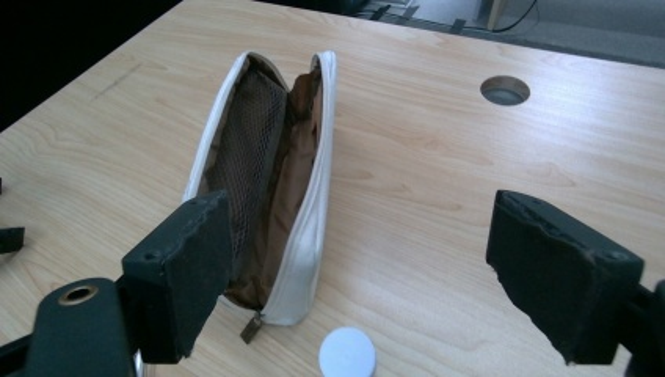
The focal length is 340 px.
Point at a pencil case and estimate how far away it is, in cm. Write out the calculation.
Location: (264, 153)
Edges: (243, 338), (268, 59)
Size in the image = √((268 − 243)² + (338 − 59)²) = 280 px
Physical size ≈ 23.6 cm
Depth = focal length × physical size / size in the image = 340 × 23.6 / 280 = 28.7 cm
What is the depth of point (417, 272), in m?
0.266
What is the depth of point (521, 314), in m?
0.239
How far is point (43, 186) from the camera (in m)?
0.375
